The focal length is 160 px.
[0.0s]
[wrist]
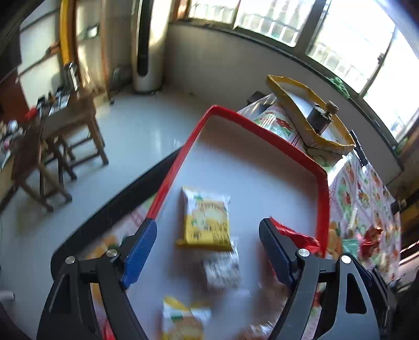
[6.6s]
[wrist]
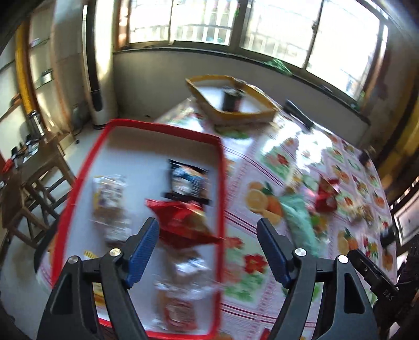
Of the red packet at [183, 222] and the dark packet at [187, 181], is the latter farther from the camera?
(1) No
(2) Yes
2
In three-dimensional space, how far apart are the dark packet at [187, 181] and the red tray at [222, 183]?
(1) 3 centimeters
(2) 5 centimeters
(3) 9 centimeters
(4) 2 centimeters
2
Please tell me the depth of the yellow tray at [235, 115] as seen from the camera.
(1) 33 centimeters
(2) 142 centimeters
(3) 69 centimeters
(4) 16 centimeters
1
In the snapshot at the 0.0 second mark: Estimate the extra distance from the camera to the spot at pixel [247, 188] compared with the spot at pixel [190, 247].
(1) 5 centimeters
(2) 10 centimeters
1
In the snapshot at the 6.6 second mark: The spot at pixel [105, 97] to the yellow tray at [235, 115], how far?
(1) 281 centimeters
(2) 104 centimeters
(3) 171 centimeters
3
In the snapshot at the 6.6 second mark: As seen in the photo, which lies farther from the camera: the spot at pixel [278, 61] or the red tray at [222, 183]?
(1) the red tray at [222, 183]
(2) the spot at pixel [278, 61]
2
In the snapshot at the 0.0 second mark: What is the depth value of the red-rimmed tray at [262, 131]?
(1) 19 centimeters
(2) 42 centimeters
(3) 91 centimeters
1
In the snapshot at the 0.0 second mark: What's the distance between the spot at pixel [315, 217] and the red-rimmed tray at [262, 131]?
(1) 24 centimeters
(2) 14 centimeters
2
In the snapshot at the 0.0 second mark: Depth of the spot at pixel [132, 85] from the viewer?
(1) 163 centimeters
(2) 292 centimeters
1
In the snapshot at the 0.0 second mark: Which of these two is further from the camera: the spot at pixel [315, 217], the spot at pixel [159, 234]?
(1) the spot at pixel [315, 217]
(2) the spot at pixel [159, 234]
1
